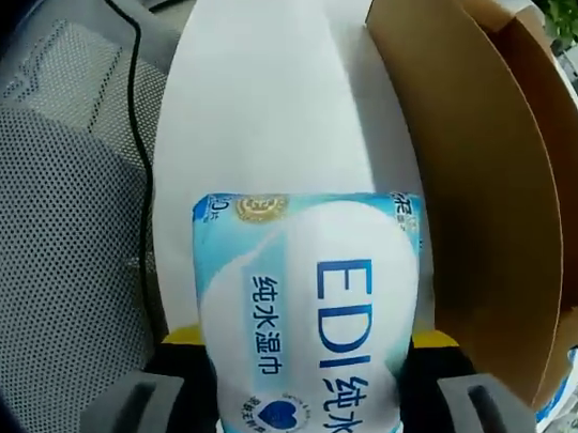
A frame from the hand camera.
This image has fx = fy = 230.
[request] How far off is the surface at (188,65) from whoever took this picture?
[reply] 14.1 centimeters
[request] Which lies at the greater depth: the surface at (210,228) or the surface at (304,65)?
[reply] The surface at (304,65)
[request] Where along the depth axis is the surface at (402,98), counting from the camera?
[reply] 12.6 centimeters
[request] Is the surface at (278,271) or the surface at (166,232) the nearer one?
[reply] The surface at (278,271)
[request] What is the distance between the camera and the surface at (441,353)?
[reply] 6.0 centimeters
[request] Estimate, in the real 3D scene, the distance from the surface at (210,228) to the surface at (441,353).
[reply] 9.7 centimeters
[request] How far is the surface at (166,232) from the surface at (278,271)?
[reply] 9.4 centimeters
